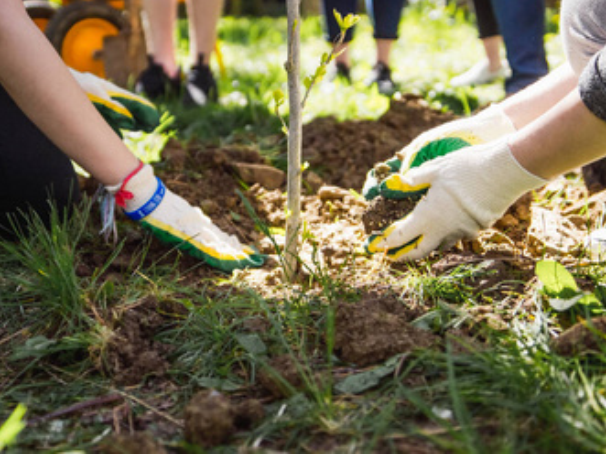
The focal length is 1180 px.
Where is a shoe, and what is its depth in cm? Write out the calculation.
Position in the image: (478, 75)
Opposite edges: (449, 83), (506, 68)
Apparent span = √((506 − 449)² + (83 − 68)²) = 59 px
Actual span ≈ 15.7 cm
Distance = focal length × actual span ÷ apparent span = 1180 × 15.7 ÷ 59 = 314.0 cm
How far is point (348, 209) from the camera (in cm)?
212.0
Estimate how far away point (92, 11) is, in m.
3.053
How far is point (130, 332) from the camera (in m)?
1.661
